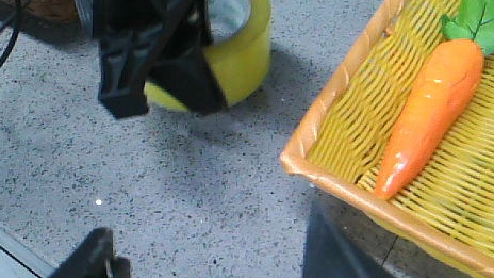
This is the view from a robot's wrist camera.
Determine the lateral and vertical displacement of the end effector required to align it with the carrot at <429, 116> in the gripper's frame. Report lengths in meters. right 0.143 / down 0.048
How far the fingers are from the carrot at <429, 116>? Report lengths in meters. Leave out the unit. 0.271
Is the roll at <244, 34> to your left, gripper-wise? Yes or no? No.
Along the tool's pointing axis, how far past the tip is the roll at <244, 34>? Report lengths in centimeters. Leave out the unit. 24.8
